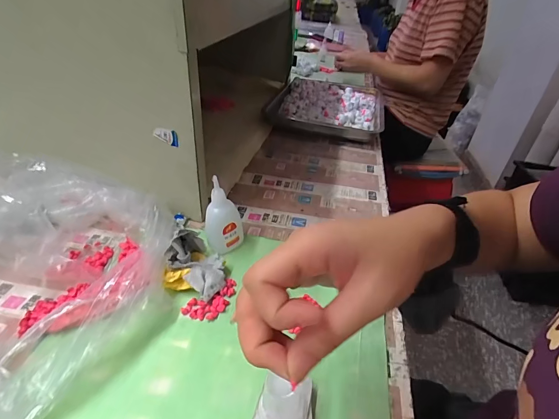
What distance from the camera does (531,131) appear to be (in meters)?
1.418

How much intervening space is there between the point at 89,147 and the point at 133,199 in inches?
7.99

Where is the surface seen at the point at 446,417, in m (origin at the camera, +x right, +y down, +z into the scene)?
(0.188, 0.234, 0.365)

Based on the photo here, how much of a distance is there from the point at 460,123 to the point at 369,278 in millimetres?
1677

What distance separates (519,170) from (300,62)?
868 millimetres

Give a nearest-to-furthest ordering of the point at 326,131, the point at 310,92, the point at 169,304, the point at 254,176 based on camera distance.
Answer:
the point at 169,304 → the point at 254,176 → the point at 326,131 → the point at 310,92

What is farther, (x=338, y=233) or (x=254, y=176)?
(x=254, y=176)

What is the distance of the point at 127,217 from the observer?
403mm

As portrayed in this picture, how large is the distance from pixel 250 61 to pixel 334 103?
206 millimetres

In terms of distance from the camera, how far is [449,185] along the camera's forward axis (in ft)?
3.209

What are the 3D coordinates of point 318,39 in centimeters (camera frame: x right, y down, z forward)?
(13.4, -57.1, 112.4)

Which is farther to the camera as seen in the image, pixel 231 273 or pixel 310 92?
pixel 310 92

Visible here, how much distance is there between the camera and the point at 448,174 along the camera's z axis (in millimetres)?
948

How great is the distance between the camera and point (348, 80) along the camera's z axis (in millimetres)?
975

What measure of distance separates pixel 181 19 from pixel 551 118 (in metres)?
1.562

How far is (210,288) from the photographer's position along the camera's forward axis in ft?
1.152

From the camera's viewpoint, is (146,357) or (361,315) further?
(146,357)

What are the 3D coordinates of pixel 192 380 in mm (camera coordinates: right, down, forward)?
(-73, 143, 289)

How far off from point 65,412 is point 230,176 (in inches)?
13.87

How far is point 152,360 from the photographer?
300 millimetres

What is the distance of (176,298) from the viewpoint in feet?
1.170

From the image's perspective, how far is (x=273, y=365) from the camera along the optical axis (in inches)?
6.80

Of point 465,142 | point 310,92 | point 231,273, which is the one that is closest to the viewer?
point 231,273
